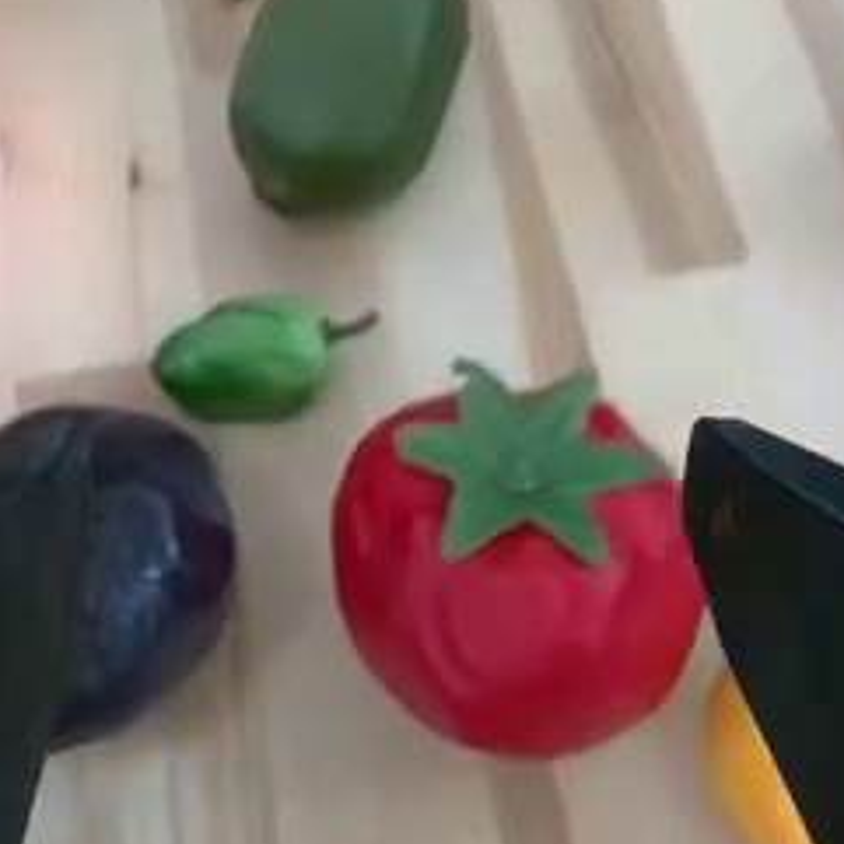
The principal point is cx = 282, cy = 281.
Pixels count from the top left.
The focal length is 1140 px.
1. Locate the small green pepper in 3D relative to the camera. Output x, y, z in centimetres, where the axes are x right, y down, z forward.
[-0.6, 1.6, 24.6]
